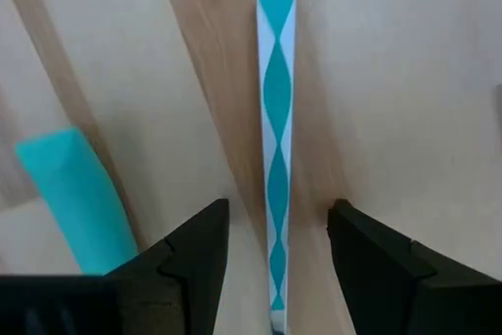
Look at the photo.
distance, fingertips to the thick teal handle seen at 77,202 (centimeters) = 6.4
